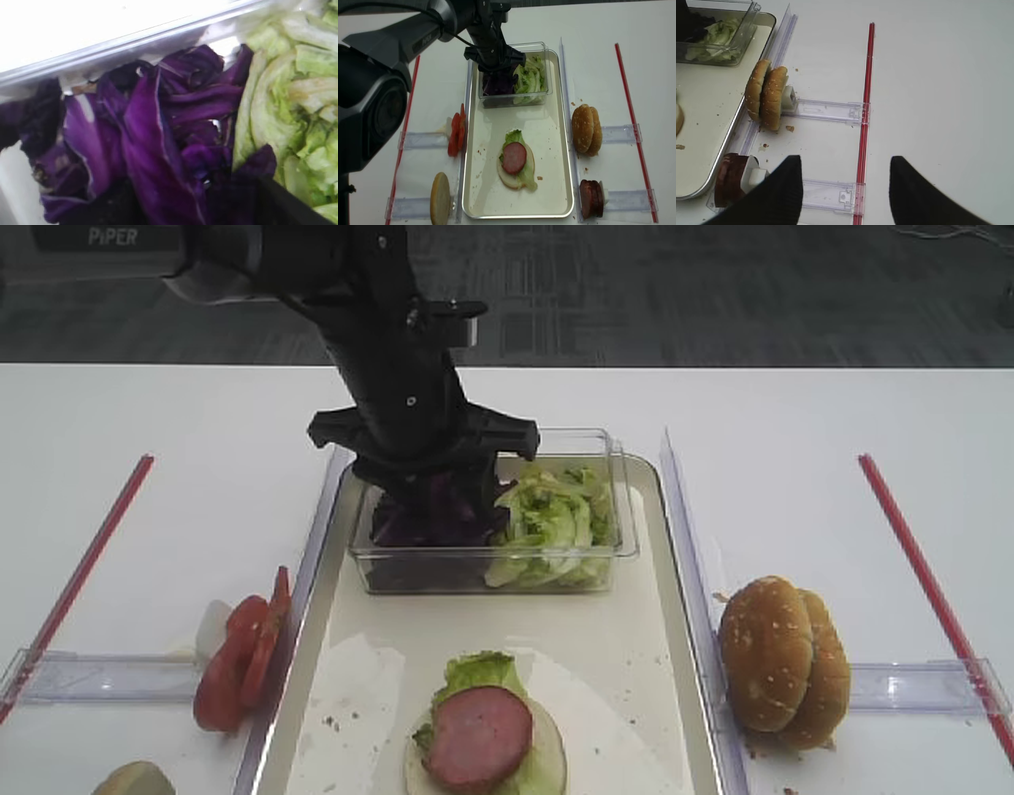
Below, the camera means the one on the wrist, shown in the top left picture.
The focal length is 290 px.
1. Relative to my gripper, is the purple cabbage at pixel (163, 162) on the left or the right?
Looks like left.
